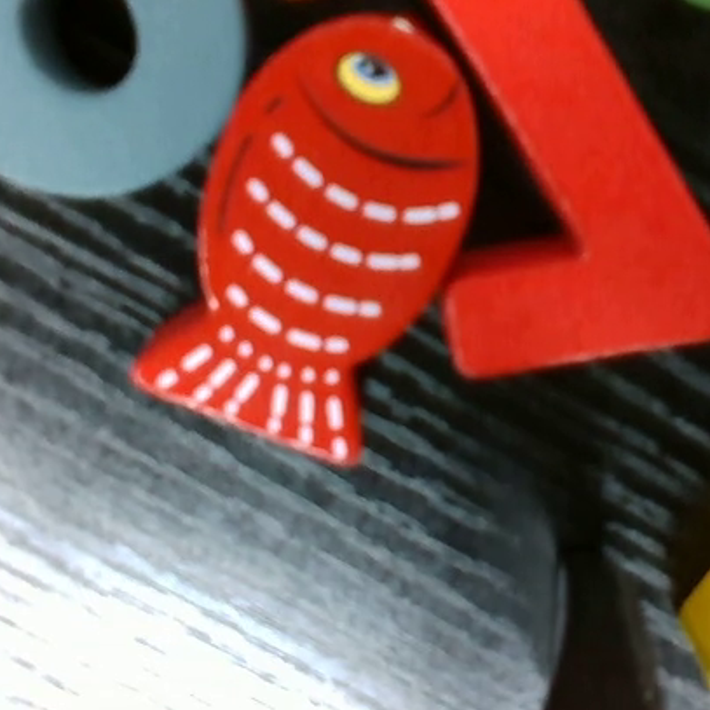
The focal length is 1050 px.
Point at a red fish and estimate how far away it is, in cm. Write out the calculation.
Position in the image: (321, 236)
Edges: (249, 427), (407, 21)
Apparent span = √((407 - 249)² + (427 - 21)²) = 436 px
Real span ≈ 4.0 cm
Depth = focal length · real span / apparent span = 1050 · 4.0 / 436 = 9.6 cm
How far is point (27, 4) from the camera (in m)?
0.09
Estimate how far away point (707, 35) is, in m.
0.10
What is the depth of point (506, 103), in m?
0.09
